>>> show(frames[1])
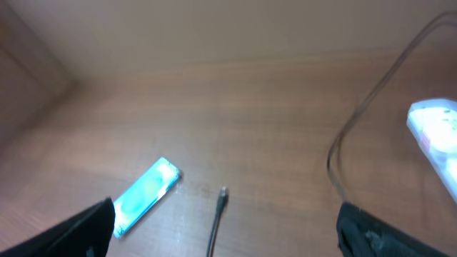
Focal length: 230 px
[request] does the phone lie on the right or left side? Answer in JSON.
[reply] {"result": "left"}
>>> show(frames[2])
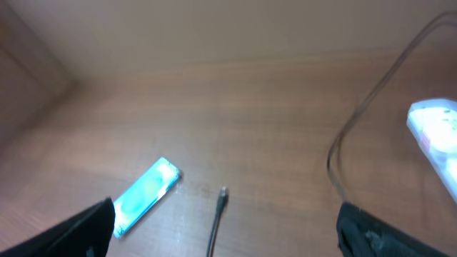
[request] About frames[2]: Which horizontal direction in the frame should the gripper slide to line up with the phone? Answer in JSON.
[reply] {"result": "left"}
